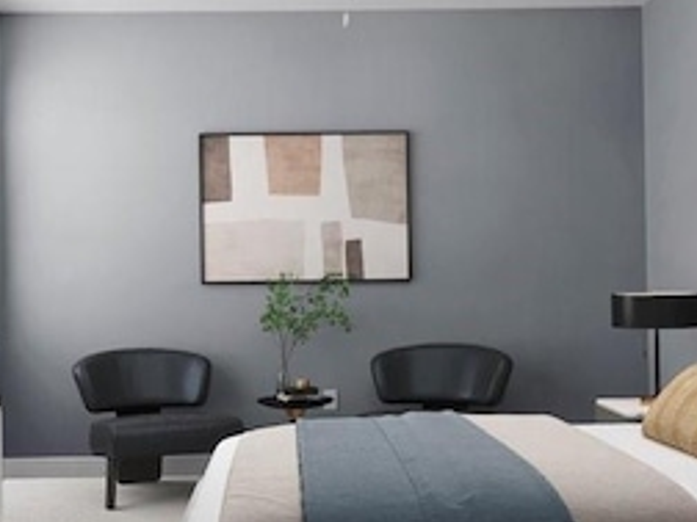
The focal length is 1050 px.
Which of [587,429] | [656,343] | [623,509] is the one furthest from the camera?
[656,343]

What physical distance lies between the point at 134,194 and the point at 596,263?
9.28 ft

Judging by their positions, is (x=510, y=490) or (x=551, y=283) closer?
(x=510, y=490)

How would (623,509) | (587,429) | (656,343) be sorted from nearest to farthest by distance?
(623,509), (587,429), (656,343)

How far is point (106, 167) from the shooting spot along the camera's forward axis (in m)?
6.27

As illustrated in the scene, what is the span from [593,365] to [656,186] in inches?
44.7

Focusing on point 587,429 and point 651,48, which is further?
point 651,48

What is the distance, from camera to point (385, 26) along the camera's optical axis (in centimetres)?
639

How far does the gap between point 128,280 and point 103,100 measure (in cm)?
109

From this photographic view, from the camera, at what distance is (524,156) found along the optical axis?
6.43 m

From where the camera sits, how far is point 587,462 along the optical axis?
331cm

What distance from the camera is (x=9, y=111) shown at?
6.22 metres

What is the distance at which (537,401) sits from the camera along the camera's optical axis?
640 cm

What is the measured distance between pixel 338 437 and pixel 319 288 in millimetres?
2531

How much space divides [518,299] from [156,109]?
2.48 metres

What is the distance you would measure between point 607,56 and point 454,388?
2229 millimetres

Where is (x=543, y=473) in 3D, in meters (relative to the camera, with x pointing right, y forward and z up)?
(0.57, 3.13, -0.63)

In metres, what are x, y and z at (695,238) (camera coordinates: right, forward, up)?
(1.85, 5.70, 0.12)

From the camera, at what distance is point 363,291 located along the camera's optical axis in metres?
6.35

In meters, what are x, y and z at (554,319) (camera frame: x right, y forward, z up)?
(1.24, 6.41, -0.35)

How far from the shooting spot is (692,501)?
286 centimetres

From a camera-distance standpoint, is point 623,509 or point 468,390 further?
point 468,390

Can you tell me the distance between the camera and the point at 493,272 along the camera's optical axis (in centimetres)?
640
